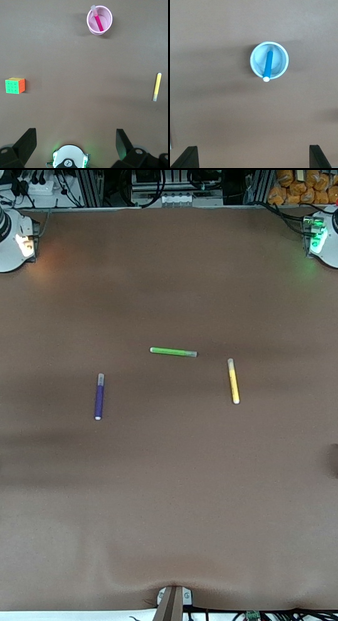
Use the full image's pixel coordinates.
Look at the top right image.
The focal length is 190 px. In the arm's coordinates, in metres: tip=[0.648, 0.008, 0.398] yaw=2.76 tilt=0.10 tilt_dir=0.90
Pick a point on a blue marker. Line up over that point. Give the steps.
Blue marker: pixel (267, 65)
Where the gripper would land: (264, 79)
Gap right in the picture ≈ 0.008 m
Gap up in the picture ≈ 0.030 m
Picture right, in the arm's axes = (cos(yaw), sin(yaw)) = (cos(2.76), sin(2.76)) = (-0.928, 0.372)
Picture up, in the arm's axes = (-sin(yaw), cos(yaw)) = (-0.372, -0.928)
Move = gap right * picture right + gap up * picture up = 0.008 * (-0.928, 0.372) + 0.030 * (-0.372, -0.928) = (-0.019, -0.025) m
Goal = tip + move = (0.648, 0.008) + (-0.019, -0.025) = (0.629, -0.017) m
Distance to move = sqrt((-0.019)^2 + (-0.025)^2) = 0.031 m
Lined up already (within 0.02 m)? 0.031 >= 0.02, so no
